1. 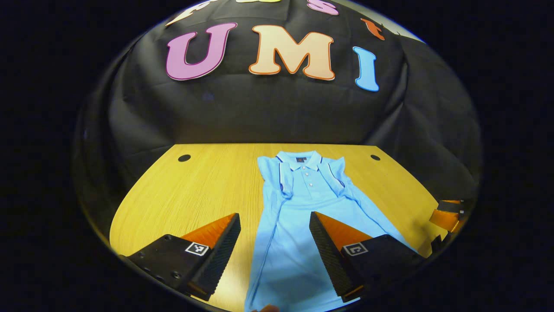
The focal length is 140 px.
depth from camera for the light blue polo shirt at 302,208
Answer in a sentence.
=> The camera is 28 centimetres from the light blue polo shirt at 302,208.
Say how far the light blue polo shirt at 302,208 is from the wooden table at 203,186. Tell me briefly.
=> Around 26 centimetres.
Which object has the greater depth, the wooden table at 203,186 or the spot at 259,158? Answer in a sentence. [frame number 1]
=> The spot at 259,158 is more distant.
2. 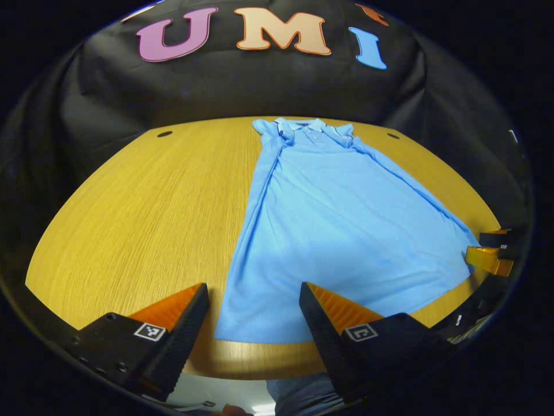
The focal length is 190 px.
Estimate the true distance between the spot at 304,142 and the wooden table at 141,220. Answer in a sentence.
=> My estimate is 35 centimetres.
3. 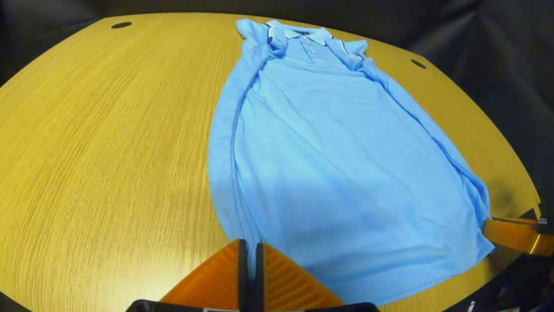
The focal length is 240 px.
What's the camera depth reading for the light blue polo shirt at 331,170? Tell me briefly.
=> 20 centimetres from the camera.
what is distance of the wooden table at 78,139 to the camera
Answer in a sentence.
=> Its depth is about 17 centimetres.
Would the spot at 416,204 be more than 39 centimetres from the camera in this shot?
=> No.
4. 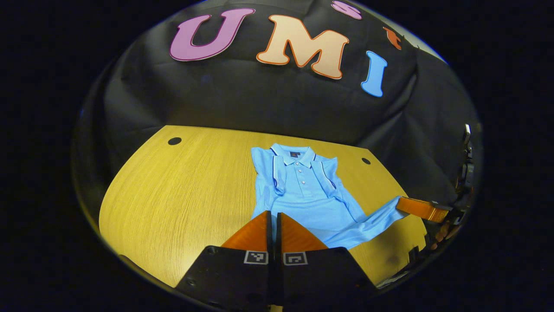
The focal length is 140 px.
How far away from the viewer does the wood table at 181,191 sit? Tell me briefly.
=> Approximately 25 centimetres.
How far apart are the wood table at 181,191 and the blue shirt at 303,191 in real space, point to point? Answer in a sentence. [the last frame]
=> That's roughly 29 centimetres.
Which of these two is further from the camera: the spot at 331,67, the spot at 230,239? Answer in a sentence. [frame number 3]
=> The spot at 331,67 is deeper.
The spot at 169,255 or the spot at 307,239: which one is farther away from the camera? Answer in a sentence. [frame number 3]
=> I'd go with the spot at 307,239.
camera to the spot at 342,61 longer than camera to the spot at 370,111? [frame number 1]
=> No.
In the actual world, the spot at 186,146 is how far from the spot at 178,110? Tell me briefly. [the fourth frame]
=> ~20 centimetres
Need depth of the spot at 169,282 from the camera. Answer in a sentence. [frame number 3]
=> The depth is 12 centimetres.
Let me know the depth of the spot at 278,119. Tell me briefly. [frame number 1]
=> 53 centimetres from the camera.
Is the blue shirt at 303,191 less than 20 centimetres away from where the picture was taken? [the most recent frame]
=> No.
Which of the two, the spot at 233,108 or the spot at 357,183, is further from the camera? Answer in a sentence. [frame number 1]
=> The spot at 233,108 is further away.
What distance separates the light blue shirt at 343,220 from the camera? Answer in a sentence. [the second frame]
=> It's about 21 centimetres away.
